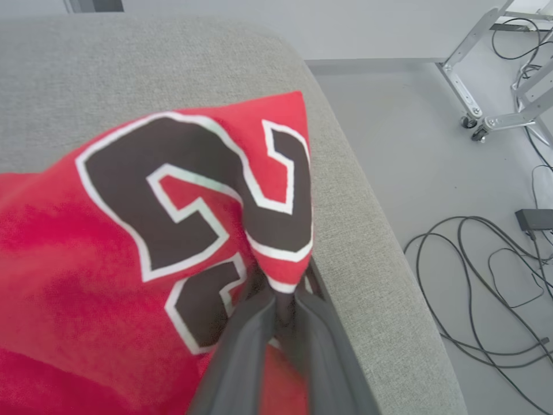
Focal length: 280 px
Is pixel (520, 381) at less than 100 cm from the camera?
yes
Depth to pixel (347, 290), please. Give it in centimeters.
17.9
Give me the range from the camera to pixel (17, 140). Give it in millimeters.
190
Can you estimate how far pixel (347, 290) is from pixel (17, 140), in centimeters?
23.9
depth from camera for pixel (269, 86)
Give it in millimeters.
276
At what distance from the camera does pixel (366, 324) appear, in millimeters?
172
